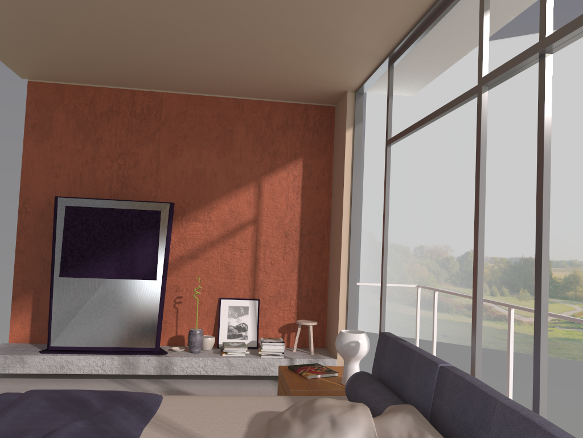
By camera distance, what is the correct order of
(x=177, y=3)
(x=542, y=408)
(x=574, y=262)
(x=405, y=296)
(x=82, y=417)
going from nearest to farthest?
(x=542, y=408), (x=82, y=417), (x=177, y=3), (x=574, y=262), (x=405, y=296)

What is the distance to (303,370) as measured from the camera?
3505mm

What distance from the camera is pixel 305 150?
236 inches

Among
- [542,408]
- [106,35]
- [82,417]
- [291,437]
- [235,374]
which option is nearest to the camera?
[291,437]

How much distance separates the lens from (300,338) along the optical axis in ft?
19.3

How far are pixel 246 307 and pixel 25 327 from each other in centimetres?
239

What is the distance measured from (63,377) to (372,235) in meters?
19.1

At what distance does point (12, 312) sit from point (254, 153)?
3.17 meters

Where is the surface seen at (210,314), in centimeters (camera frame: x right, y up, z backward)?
(-92, -109, -576)

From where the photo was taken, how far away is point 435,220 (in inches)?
860

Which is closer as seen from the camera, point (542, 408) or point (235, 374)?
point (542, 408)

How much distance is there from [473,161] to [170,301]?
18227 mm

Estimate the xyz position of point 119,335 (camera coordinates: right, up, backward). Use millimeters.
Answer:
(-1751, -1182, -5150)

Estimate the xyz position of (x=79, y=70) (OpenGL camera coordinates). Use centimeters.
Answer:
(-219, 153, -522)

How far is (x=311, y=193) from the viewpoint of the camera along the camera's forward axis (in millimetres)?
5984

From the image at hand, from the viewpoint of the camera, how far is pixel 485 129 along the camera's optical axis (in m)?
2.78

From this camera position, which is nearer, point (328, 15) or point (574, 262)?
point (328, 15)

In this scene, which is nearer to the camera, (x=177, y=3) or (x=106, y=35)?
(x=177, y=3)

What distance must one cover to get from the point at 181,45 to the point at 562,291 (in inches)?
748

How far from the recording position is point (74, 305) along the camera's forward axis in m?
5.12

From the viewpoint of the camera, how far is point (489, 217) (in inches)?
816

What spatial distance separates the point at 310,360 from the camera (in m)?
5.31

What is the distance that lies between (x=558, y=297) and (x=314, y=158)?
16906 millimetres
